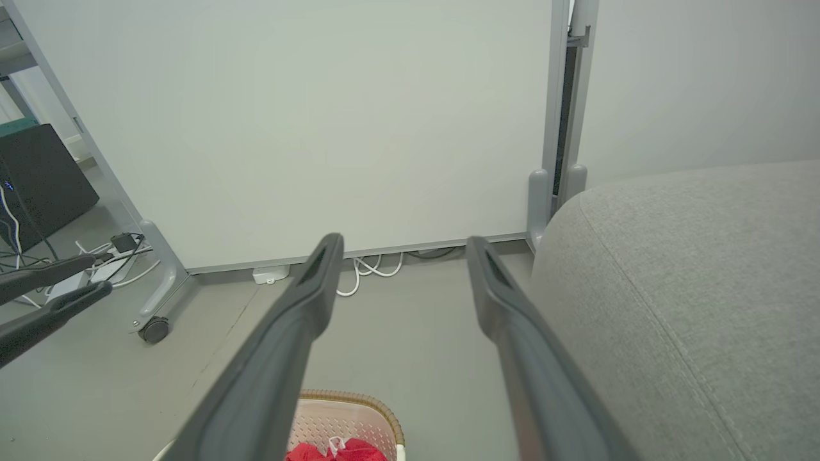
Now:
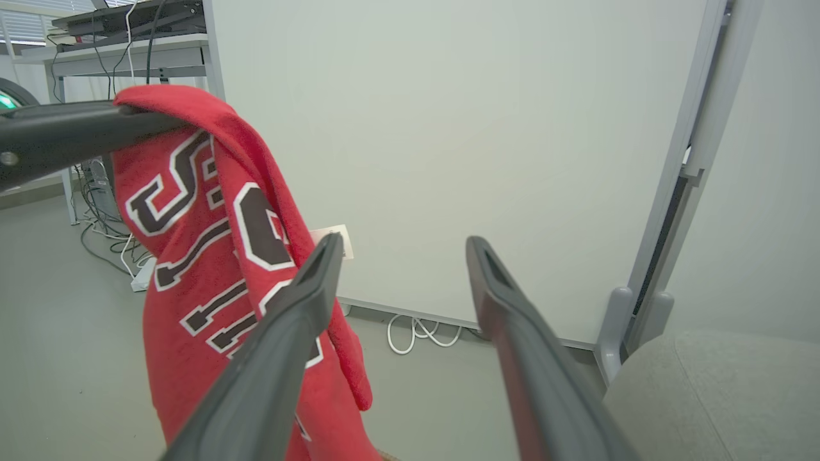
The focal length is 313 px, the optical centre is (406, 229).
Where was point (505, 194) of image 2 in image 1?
[401, 102]
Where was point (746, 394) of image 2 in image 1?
[647, 227]
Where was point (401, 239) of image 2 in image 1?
[311, 180]
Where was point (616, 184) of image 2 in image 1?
[509, 62]
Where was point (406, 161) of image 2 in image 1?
[284, 89]
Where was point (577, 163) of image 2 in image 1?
[465, 48]
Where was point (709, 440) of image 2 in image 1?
[616, 279]
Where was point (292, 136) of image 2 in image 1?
[144, 94]
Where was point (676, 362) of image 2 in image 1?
[581, 218]
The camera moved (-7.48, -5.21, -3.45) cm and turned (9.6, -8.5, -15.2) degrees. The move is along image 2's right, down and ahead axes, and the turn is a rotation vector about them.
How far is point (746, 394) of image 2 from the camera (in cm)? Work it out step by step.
In image 1: (647, 227)
Lens distortion: too large to triangulate
Estimated depth ~ 28.3 cm
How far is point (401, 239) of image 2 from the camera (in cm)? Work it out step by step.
In image 1: (311, 180)
Lens distortion: small
Without the rotation = (311, 180) rotated by (-9.6, 8.5, 15.2) degrees = (369, 217)
Parallax in x = 369 - 401 = -32 px
Pixels from centre = 369 - 406 = -37 px
Depth = (focal length * move right - pixels from centre * move ahead) / parallax = (313 * (-7.48) - (-37) * (-3.45)) / (-32) = (-2341.24 - 127.65) / (-32) = -2468.89 / (-32) = 77.2 cm
